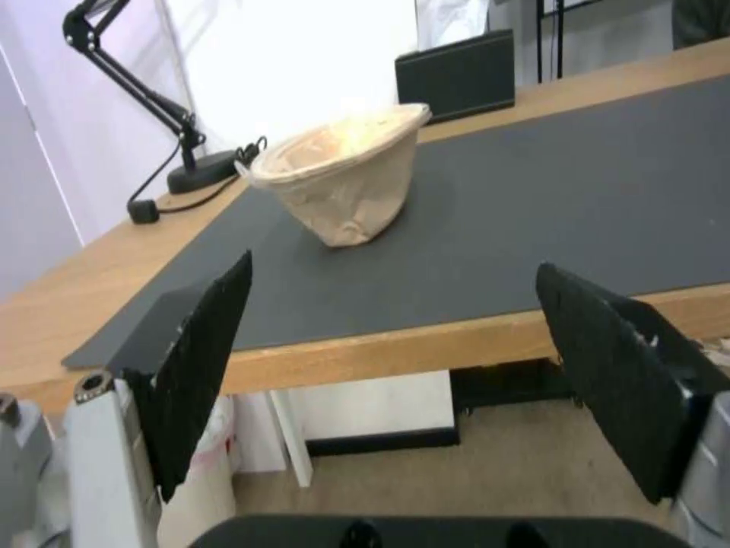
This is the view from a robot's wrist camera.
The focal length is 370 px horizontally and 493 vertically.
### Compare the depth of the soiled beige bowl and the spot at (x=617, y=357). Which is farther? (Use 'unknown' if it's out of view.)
the soiled beige bowl

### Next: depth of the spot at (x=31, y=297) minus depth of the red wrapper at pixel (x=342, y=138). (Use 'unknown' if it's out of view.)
unknown

